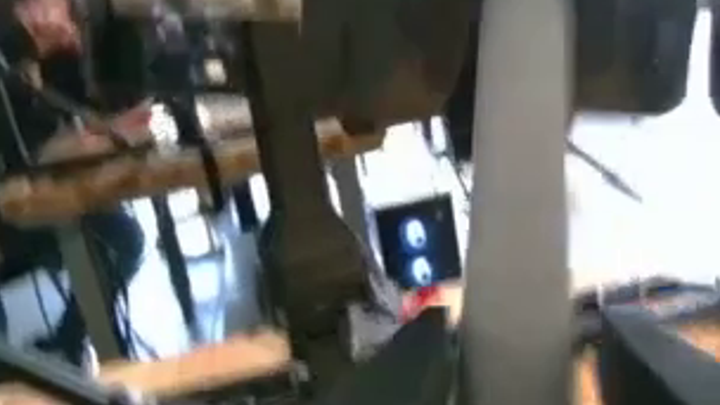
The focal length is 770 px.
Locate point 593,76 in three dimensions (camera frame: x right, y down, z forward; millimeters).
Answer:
(43, -23, 138)

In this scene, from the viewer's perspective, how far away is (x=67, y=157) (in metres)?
1.708

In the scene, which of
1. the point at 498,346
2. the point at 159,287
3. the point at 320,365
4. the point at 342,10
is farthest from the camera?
the point at 159,287

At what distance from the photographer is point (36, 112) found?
1.753 meters

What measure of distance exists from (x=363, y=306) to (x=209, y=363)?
0.186m

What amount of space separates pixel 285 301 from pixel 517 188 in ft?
1.646

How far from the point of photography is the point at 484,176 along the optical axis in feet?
0.370

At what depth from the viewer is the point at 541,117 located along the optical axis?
11.5 centimetres

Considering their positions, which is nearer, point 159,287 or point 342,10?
point 342,10

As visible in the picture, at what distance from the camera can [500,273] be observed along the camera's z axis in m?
0.105

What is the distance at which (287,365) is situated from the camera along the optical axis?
2.277 ft

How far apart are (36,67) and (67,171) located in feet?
0.931

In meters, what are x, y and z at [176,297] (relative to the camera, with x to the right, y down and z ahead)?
(-0.625, 0.330, 2.788)

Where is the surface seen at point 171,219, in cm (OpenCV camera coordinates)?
(-65.7, 6.0, 286.5)

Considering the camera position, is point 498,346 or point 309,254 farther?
point 309,254

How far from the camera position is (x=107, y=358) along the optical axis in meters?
1.671

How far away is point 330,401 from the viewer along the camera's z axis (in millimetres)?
76

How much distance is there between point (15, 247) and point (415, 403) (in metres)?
1.758

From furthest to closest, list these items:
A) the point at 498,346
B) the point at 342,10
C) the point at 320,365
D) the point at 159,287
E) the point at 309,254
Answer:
the point at 159,287, the point at 320,365, the point at 309,254, the point at 342,10, the point at 498,346

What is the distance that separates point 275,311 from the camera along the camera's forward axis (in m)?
0.619

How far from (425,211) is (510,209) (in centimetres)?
217.4

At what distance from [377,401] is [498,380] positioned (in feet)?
0.099
